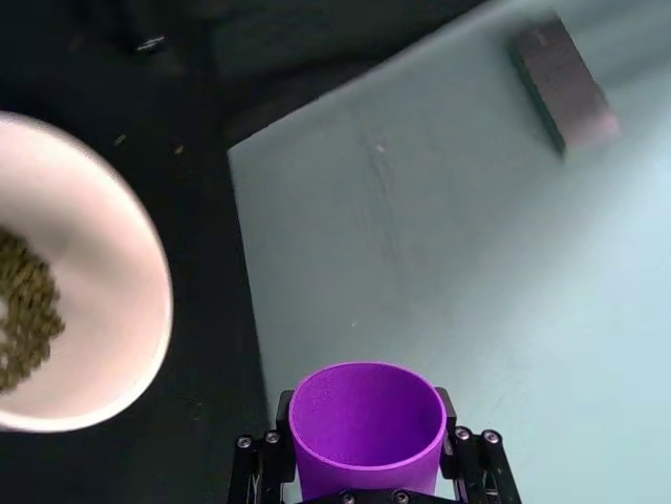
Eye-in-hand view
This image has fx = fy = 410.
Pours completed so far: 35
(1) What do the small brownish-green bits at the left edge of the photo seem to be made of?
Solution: They look like dry pellets or grains of some kind.
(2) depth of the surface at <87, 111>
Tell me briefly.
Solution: 0.339 metres, roughly.
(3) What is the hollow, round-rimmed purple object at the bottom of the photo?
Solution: A cup
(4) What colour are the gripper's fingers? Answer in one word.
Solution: Black
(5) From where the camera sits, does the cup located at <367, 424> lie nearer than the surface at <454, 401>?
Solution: yes
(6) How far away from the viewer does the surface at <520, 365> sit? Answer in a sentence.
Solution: It's about 0.649 metres away.
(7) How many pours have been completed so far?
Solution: 35 pours
